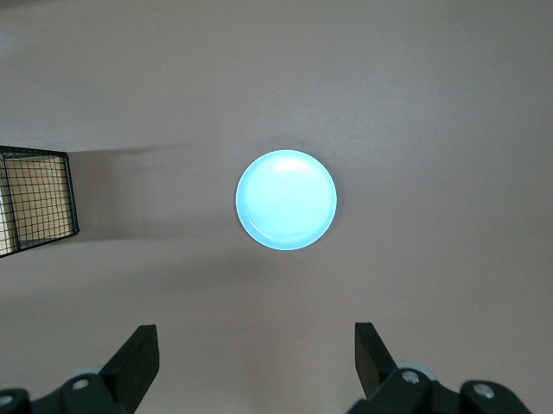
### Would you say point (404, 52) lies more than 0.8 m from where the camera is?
no

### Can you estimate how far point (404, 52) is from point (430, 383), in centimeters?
approx. 61.6 cm

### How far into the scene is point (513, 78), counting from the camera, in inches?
approx. 23.2 in

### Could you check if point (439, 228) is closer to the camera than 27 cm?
no

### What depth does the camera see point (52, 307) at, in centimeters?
approx. 67.3 cm

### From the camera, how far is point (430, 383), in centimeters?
approx. 10.1 cm

